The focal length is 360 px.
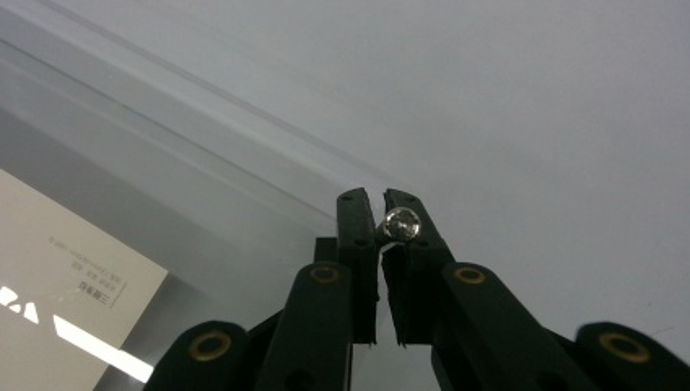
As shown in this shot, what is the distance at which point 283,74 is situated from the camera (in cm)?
16.8

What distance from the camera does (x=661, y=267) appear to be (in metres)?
0.16

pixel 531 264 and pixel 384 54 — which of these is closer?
pixel 531 264

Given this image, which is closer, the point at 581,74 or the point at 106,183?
the point at 106,183

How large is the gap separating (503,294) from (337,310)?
0.03m

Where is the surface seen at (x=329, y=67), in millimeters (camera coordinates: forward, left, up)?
(170, 7, 61)

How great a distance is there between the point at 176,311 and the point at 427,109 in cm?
13.9

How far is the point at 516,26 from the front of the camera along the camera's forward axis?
18.6 centimetres

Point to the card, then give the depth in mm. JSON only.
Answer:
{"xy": [56, 261], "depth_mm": 133}

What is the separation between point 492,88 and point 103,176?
7.19 inches

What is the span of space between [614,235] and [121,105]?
23.1 cm

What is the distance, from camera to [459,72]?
0.18m

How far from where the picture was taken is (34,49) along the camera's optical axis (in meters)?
0.16

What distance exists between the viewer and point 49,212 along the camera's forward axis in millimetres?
138

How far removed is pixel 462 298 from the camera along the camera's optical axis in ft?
0.21

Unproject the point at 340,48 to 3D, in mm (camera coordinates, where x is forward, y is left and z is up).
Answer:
(174, 2, 72)

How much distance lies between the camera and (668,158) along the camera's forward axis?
173 millimetres

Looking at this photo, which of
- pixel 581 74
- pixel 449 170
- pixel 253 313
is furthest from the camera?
pixel 581 74
